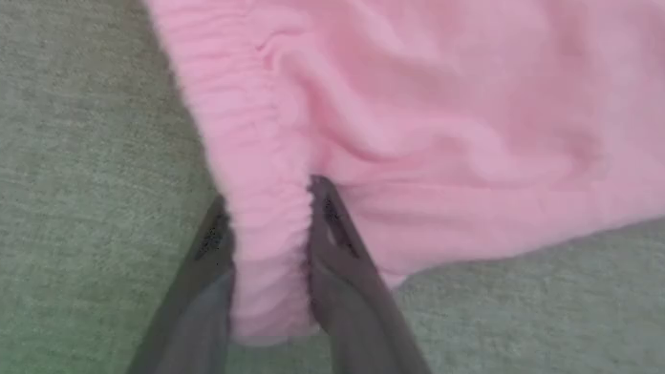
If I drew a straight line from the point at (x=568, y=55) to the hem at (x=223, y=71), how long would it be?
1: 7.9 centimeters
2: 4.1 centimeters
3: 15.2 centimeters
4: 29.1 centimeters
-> 1: 7.9 centimeters
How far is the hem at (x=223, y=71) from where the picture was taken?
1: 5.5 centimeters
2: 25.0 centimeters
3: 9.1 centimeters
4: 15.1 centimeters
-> 3: 9.1 centimeters
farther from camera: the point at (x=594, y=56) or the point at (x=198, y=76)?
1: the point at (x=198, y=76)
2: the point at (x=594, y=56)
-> 2: the point at (x=594, y=56)
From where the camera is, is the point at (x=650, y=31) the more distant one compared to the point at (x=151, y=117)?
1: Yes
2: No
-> 1: Yes
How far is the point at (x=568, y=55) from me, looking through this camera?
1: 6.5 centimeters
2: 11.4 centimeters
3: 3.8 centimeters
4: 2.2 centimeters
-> 2: 11.4 centimeters
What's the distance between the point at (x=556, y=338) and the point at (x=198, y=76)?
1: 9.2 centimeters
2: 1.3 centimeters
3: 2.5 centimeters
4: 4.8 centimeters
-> 1: 9.2 centimeters
